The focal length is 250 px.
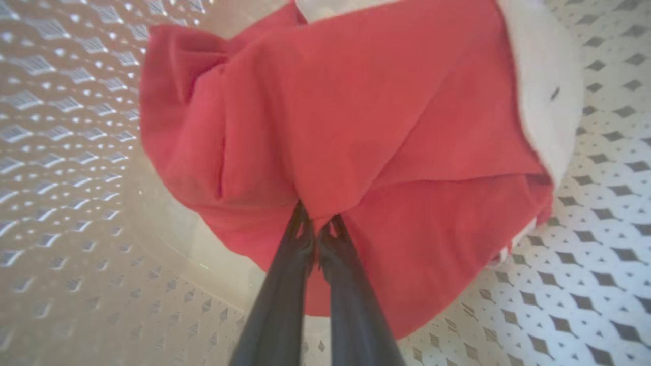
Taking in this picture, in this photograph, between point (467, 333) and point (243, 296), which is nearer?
point (467, 333)

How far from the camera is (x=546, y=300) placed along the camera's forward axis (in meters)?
0.107

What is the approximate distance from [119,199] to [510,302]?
0.699 feet

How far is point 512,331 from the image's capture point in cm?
11.1

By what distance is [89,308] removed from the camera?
0.119 meters

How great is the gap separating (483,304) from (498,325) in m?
0.011

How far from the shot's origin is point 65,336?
0.105 m

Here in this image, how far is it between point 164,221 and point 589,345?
215 millimetres

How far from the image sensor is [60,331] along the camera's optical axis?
104mm

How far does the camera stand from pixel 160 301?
0.150 metres

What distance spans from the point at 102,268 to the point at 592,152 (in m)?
0.257

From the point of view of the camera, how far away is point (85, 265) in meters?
0.121

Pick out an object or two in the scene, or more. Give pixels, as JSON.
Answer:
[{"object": "clothing", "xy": [366, 111]}, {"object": "basket", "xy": [602, 229]}]

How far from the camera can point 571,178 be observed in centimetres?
12.1

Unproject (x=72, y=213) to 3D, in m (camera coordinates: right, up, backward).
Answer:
(-0.119, -0.018, -0.114)

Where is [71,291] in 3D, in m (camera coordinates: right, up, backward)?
(-0.120, -0.055, -0.113)

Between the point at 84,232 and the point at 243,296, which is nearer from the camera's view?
the point at 84,232
